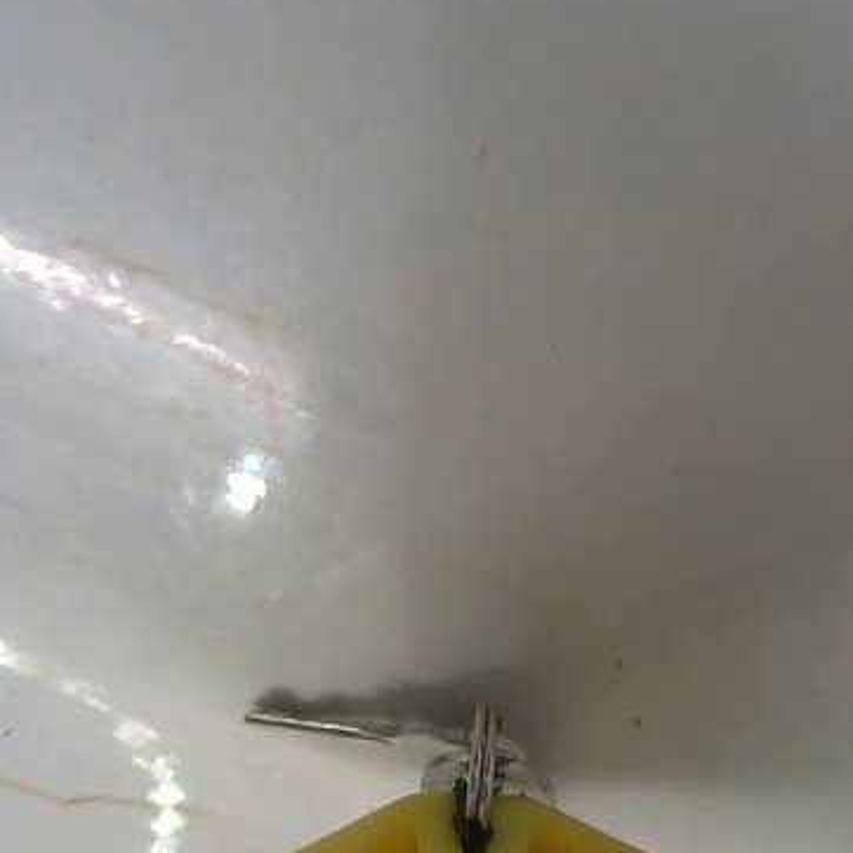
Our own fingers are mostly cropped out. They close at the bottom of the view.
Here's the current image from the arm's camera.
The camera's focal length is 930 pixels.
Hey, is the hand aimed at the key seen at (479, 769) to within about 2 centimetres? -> Yes
